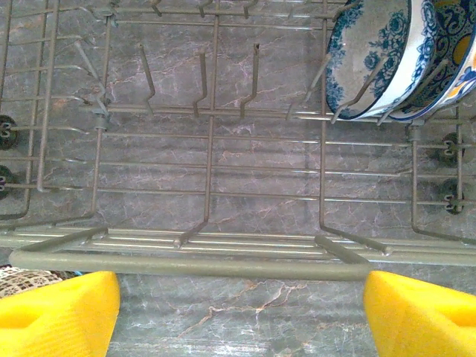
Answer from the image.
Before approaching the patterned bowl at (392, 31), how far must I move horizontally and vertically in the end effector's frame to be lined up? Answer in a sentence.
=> Aligning the claw with the patterned bowl at (392, 31) in gripper coordinates takes 0.136 meters to the right and 0.076 meters up.
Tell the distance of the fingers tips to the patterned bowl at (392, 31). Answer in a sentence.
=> The gap from the gripper tips to the patterned bowl at (392, 31) is around 0.272 meters.
